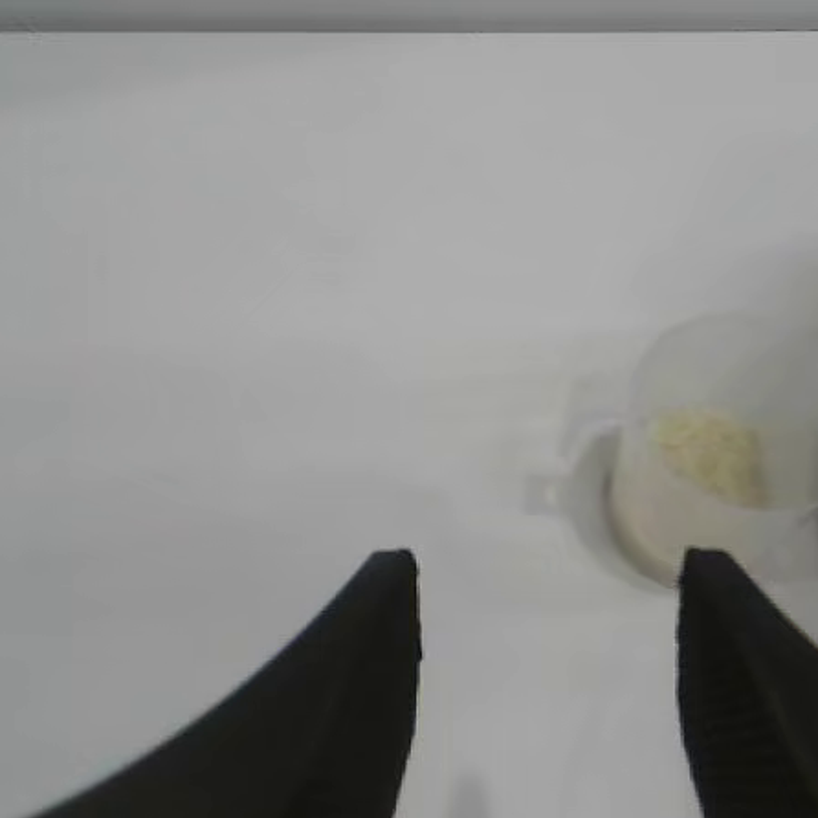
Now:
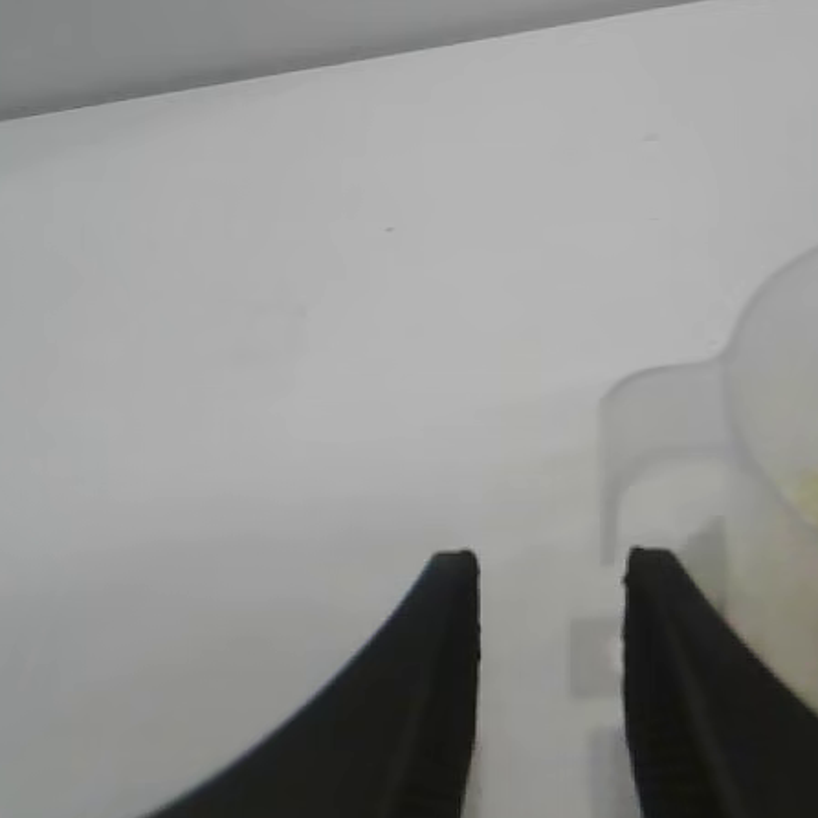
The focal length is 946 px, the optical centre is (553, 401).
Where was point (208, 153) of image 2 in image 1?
[287, 103]
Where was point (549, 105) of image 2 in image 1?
[537, 108]
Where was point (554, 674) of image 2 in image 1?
[516, 500]
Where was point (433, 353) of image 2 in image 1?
[452, 295]
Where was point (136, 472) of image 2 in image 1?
[266, 349]
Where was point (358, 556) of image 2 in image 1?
[407, 421]
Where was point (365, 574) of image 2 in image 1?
[411, 433]
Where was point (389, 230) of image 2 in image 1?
[422, 195]
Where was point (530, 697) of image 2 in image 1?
[502, 511]
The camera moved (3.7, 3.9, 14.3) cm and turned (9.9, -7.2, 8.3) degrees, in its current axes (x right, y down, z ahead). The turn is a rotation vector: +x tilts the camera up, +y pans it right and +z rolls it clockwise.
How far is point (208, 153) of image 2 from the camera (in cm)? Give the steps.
Same point in image 1: (287, 103)
Lens distortion: small
Without the rotation = (287, 103) rotated by (-9.9, 7.2, -8.3) degrees = (392, 311)
Disparity in x = 392 − 208 = 184 px
Pixels from centre = 392 − 553 = -161 px
Depth = (focal length × move right − pixels from centre × move ahead) / disparity = (946 × 3.7 − (-161) × 14.3) / 184 = (3500.2 − (-2302.3)) / 184 = 5802.5 / 184 = 31.5 cm
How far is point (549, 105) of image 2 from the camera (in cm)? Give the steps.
Same point in image 1: (537, 108)
Lens distortion: small
Without the rotation = (537, 108) rotated by (-9.9, 7.2, -8.3) degrees = (625, 275)
Disparity in y = 275 − 105 = 170 px
Pixels from centre = 275 − 401 = -126 px
Depth = (focal length × move down − pixels from centre × move ahead) / disparity = (946 × 3.9 − (-126) × 14.3) / 170 = (3689.4 − (-1801.8)) / 170 = 5491.2 / 170 = 32.3 cm
